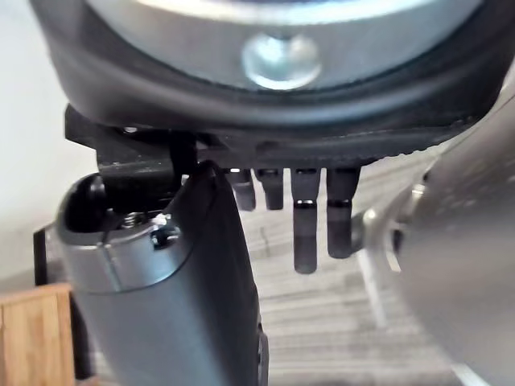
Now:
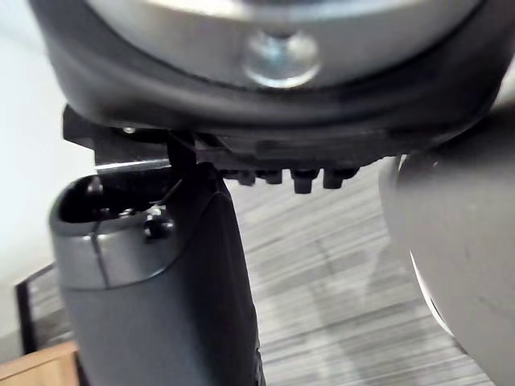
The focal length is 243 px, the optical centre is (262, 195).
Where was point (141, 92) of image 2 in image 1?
on the gripper
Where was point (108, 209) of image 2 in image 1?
on the gripper
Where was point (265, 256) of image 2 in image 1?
hidden
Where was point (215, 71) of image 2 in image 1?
moved
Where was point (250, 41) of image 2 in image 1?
moved
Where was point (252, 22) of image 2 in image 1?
moved
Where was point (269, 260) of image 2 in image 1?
hidden
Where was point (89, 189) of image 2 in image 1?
on the gripper
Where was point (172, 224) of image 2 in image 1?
on the gripper
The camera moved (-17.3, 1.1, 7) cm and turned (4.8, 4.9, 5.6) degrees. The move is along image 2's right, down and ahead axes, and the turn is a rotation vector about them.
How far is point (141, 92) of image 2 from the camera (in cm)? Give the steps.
Match in image 1: it moves with the camera, so can't triangulate
Estimated depth ~ 4.9 cm
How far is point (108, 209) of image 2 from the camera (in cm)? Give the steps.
Match in image 1: it moves with the camera, so can't triangulate
Estimated depth ~ 6.2 cm
